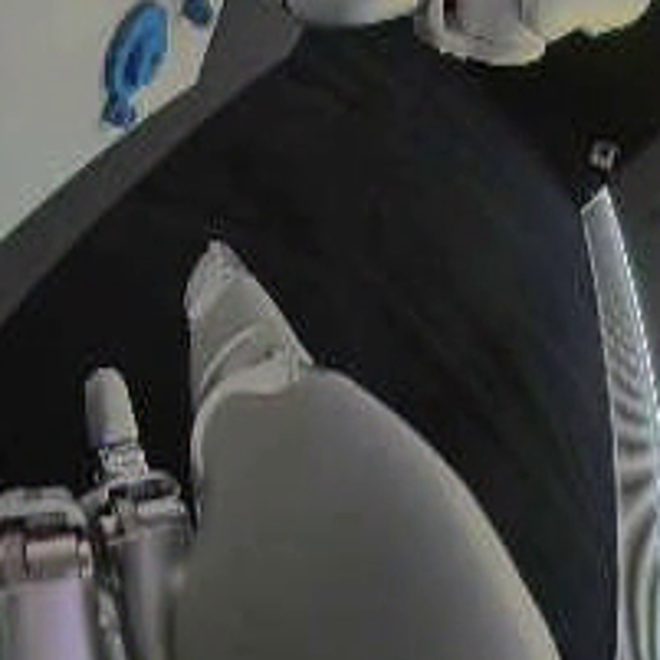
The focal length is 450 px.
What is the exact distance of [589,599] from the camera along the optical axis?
1214mm

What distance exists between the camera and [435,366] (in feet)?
3.983

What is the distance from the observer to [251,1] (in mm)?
475

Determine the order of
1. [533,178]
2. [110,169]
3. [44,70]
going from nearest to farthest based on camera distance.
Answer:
[44,70] < [110,169] < [533,178]

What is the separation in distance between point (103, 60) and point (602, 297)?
2.603 m

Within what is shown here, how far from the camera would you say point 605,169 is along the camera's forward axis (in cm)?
279.7

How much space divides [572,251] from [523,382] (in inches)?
50.51

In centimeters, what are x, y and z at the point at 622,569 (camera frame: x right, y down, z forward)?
(109.4, 62.0, 134.6)

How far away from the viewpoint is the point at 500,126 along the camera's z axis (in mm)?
2586

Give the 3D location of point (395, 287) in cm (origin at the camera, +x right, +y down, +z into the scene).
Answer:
(18.4, -9.8, 126.1)

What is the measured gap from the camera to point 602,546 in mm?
1369

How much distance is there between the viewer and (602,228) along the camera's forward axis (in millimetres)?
2621

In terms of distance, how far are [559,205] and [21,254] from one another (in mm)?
2931

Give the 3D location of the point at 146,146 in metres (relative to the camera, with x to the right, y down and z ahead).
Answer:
(-0.183, -0.160, 0.430)

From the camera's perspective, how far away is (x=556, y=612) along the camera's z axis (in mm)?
1102

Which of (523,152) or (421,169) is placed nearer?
(421,169)

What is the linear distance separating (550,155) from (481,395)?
229.0cm

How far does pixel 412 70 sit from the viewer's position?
216.8cm

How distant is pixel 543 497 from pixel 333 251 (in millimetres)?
861

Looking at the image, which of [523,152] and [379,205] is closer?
[379,205]

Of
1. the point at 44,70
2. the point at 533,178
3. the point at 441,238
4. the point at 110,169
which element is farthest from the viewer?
the point at 533,178

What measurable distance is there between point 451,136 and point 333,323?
1.330 meters

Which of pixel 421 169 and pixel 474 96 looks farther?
pixel 474 96
